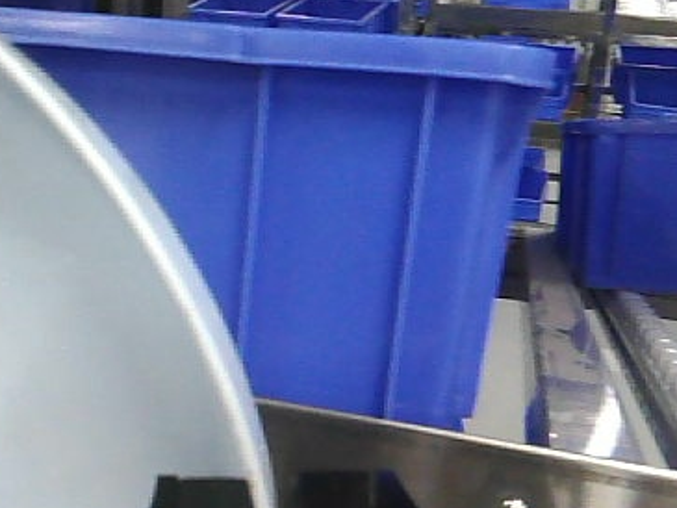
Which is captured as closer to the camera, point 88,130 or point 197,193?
point 88,130

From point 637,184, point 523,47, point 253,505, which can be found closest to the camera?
point 253,505

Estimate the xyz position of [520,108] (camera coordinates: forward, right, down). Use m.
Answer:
(0.360, 0.069, -0.055)

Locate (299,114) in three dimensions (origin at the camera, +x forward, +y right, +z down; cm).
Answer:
(35.9, -1.5, -5.5)

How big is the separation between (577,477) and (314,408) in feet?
0.340

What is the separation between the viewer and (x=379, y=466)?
0.372 meters

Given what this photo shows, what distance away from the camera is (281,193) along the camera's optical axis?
1.214ft

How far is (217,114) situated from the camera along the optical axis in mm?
365

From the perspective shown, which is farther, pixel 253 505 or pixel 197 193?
pixel 197 193

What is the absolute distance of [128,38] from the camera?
1.165 feet

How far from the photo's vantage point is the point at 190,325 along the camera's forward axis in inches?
4.51

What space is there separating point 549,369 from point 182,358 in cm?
40.4

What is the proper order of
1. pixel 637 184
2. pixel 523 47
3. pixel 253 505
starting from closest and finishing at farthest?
pixel 253 505 → pixel 523 47 → pixel 637 184

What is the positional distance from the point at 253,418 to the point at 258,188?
26.1 centimetres

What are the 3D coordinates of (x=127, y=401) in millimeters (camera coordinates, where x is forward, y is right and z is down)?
(125, -29, 21)

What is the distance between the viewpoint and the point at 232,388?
11.4 centimetres

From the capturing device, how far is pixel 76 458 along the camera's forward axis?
0.131 metres

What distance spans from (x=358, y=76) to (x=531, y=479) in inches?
6.53

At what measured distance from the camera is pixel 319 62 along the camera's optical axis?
0.346m

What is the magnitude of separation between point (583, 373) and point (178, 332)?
1.334ft

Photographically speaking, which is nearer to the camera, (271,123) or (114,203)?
(114,203)

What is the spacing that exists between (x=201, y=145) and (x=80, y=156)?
0.847ft

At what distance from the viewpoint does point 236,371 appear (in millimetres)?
114
